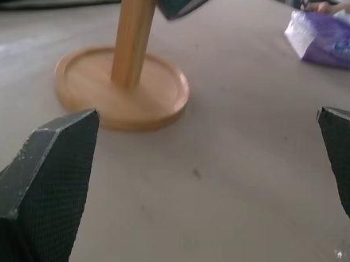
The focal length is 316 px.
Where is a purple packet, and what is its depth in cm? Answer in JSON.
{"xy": [333, 42], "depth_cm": 45.5}
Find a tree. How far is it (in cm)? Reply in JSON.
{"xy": [121, 87], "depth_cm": 28.0}
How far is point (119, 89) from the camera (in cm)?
27.6
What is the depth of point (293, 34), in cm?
50.2
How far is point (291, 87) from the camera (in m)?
0.386
